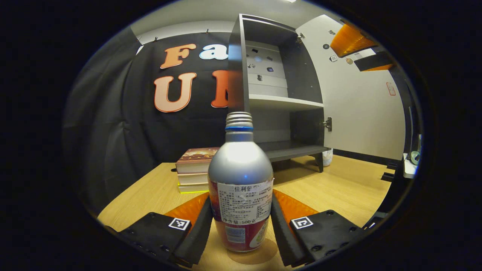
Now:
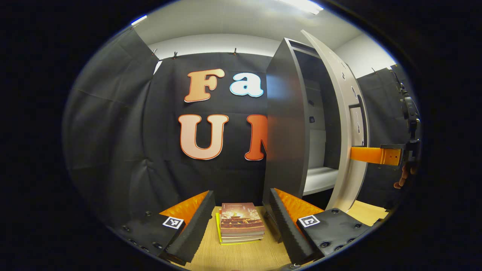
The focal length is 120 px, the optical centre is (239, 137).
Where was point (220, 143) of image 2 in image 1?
[189, 94]
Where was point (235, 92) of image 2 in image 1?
[204, 57]
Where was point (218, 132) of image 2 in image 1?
[187, 86]
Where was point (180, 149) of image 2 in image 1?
[153, 107]
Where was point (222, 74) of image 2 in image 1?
[194, 47]
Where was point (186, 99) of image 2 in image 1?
[161, 66]
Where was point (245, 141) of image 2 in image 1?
[211, 91]
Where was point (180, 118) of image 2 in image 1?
[155, 81]
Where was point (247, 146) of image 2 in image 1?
[213, 95]
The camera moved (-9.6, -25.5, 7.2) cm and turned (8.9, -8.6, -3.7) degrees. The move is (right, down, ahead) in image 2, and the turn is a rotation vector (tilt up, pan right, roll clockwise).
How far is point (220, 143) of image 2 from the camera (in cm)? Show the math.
In image 1: (189, 94)
Lens distortion: too large to triangulate
Depth: about 73.2 cm
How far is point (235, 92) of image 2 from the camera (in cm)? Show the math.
In image 1: (204, 57)
Lens distortion: too large to triangulate
Depth: about 79.0 cm
